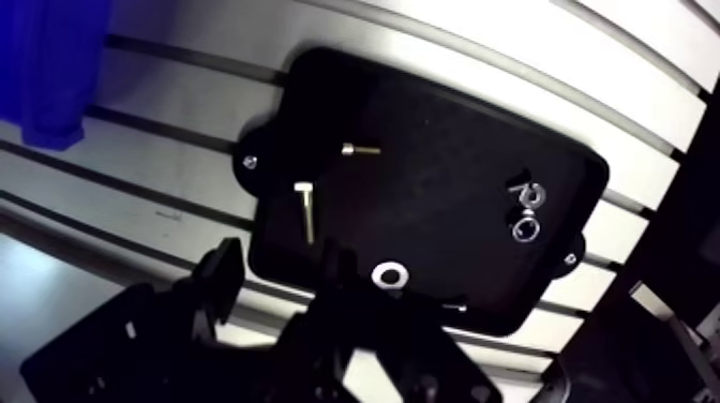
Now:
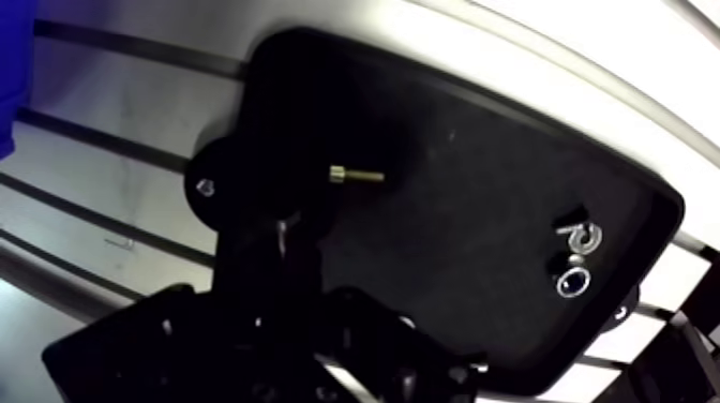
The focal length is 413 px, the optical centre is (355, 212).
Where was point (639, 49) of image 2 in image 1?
[563, 54]
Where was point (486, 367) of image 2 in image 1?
[465, 307]
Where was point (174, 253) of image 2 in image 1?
[216, 220]
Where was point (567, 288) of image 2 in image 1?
[521, 235]
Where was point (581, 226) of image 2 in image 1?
[526, 185]
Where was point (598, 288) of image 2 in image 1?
[549, 237]
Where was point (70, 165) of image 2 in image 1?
[130, 151]
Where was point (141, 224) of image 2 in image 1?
[190, 197]
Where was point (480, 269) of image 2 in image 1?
[454, 222]
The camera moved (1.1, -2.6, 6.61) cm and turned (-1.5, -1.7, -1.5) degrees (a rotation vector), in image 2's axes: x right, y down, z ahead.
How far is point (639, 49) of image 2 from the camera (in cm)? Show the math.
Same point in image 1: (563, 54)
Lens distortion: too large to triangulate
Depth by eye ≈ 13.1 cm
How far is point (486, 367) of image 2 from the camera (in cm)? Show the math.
Same point in image 1: (465, 307)
Lens distortion: too large to triangulate
Depth by eye ≈ 22.2 cm
